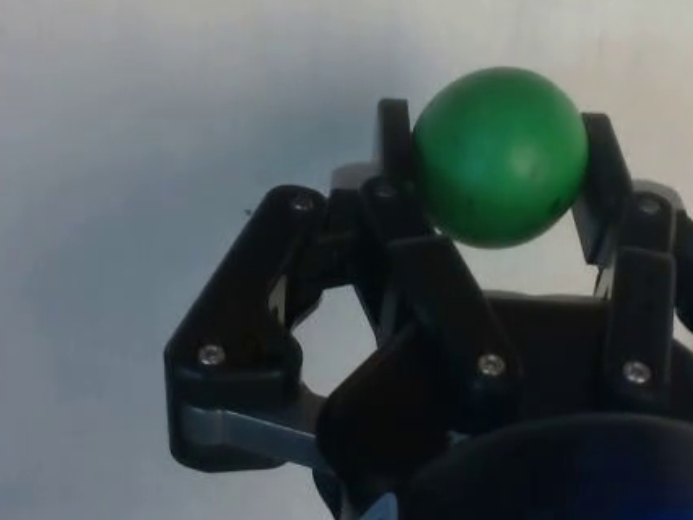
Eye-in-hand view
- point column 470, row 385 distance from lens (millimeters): 135
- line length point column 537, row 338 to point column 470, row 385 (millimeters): 19
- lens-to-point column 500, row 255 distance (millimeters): 361
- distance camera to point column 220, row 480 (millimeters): 415
